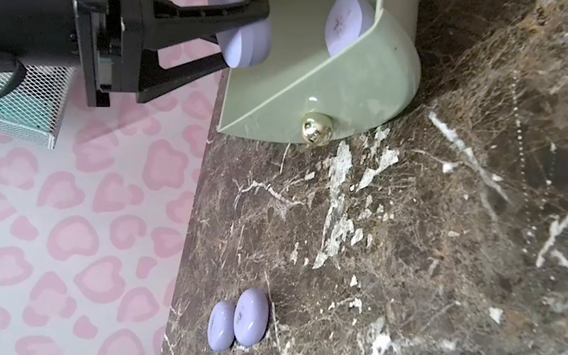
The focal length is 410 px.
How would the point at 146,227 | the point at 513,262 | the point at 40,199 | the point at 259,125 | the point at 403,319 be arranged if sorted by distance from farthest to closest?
the point at 146,227
the point at 40,199
the point at 259,125
the point at 403,319
the point at 513,262

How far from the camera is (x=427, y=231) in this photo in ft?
0.784

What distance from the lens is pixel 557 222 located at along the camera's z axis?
170mm

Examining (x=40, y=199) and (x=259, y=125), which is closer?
(x=259, y=125)

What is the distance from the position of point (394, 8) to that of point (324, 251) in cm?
19.9

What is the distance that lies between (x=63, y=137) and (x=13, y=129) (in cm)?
11.8

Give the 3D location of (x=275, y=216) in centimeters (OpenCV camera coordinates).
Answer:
(-0.6, 3.9, 44.1)

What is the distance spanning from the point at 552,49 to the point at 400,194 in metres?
0.119

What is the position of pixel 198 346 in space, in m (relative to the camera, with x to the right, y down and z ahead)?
(-0.108, 0.208, 0.555)

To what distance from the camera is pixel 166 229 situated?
79.3cm

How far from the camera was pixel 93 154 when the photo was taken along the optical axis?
2.498 feet

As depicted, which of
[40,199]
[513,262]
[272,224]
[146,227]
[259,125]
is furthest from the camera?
[146,227]

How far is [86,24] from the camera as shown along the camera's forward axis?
0.207 metres

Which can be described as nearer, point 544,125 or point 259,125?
point 544,125

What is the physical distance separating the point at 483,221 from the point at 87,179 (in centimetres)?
69.7

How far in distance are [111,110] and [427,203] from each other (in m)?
0.675

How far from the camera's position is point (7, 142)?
71.0cm

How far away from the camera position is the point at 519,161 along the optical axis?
0.639 feet

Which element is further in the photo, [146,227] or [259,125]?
[146,227]

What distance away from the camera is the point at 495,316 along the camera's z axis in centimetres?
18.6

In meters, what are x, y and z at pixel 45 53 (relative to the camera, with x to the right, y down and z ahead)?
(-0.116, -0.057, 0.222)

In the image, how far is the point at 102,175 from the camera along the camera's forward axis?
0.763 meters

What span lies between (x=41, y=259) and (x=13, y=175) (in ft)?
0.427
